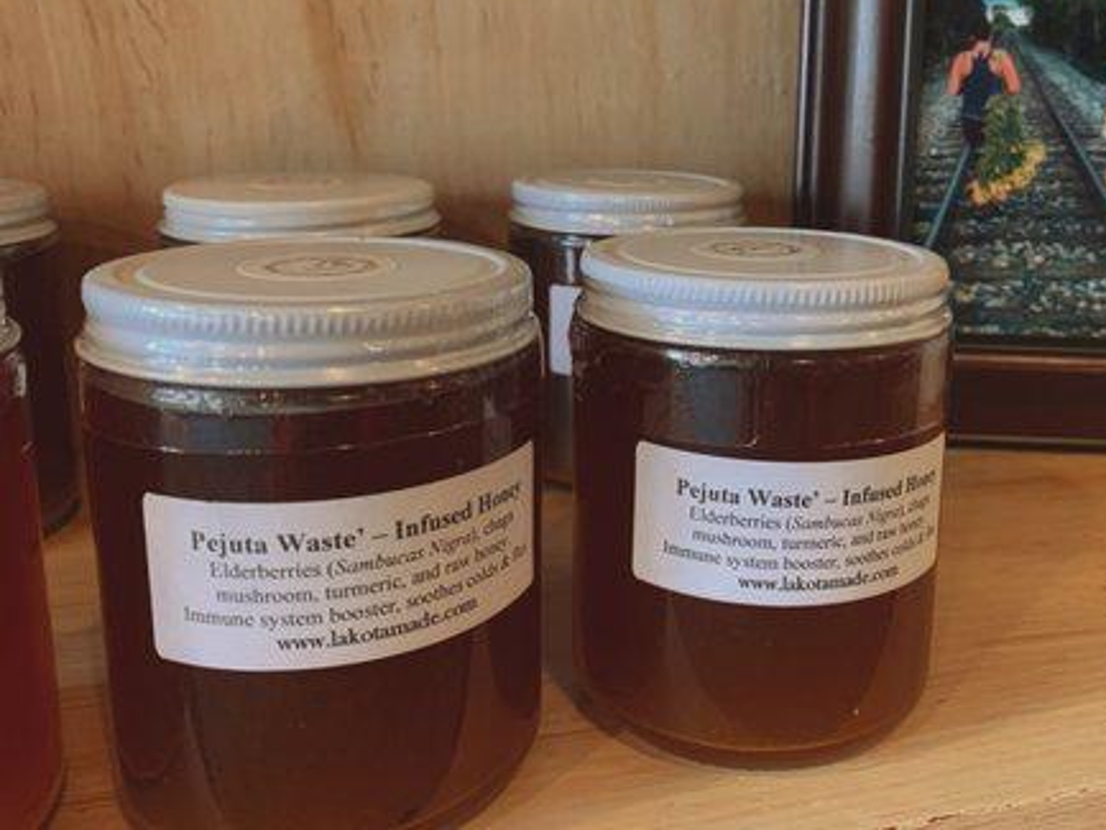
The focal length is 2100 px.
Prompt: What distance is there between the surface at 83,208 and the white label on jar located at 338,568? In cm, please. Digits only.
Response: 24

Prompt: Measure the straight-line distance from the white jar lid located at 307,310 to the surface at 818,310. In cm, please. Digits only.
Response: 10

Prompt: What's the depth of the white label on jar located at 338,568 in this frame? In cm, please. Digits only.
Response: 37

